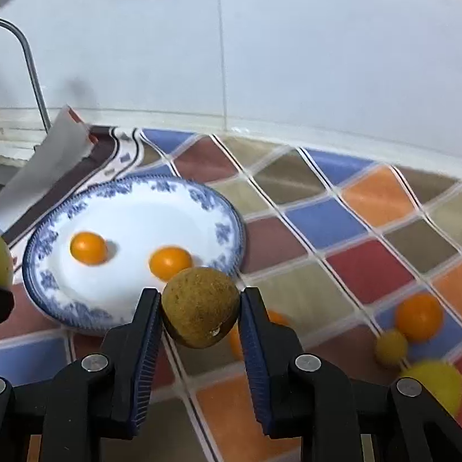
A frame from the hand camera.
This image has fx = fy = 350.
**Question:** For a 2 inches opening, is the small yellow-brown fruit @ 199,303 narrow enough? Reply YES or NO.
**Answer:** YES

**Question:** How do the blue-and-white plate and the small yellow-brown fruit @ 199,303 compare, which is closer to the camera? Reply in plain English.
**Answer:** The small yellow-brown fruit, by the look of it.

